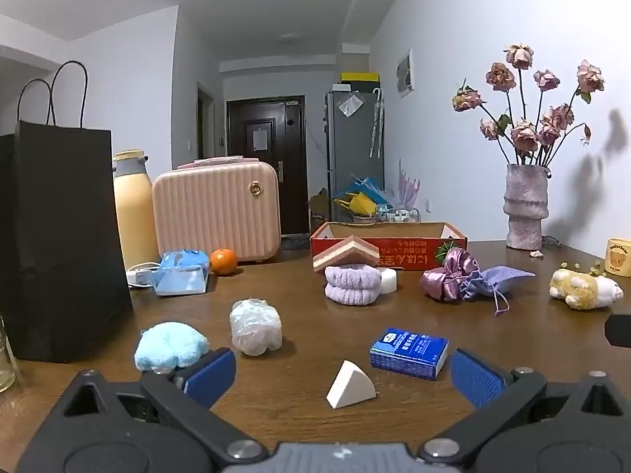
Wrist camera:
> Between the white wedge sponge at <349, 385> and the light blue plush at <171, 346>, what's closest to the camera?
The white wedge sponge.
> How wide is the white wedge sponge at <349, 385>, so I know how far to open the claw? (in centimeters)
3.8 centimeters.
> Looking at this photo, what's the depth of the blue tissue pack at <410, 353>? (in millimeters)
340 millimeters.
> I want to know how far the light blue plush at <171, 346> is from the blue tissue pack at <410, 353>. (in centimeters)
26.8 centimeters.
